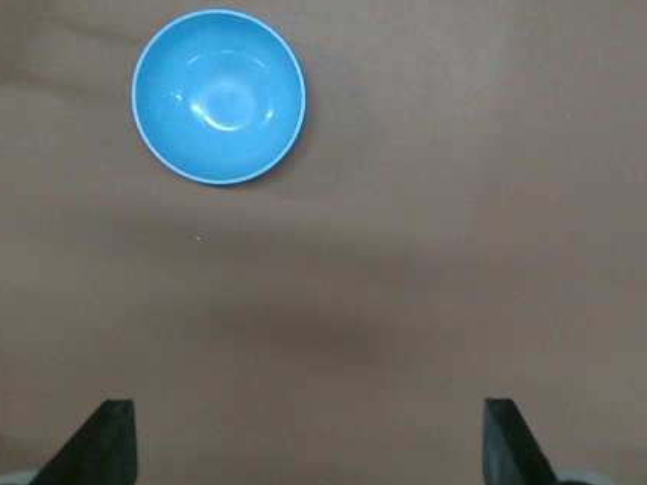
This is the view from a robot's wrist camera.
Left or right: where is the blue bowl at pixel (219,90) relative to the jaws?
I'm going with left.
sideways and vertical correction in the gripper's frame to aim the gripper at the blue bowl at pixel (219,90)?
It's 4 inches left and 5 inches up.
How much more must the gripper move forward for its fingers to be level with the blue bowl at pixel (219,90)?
13 inches.
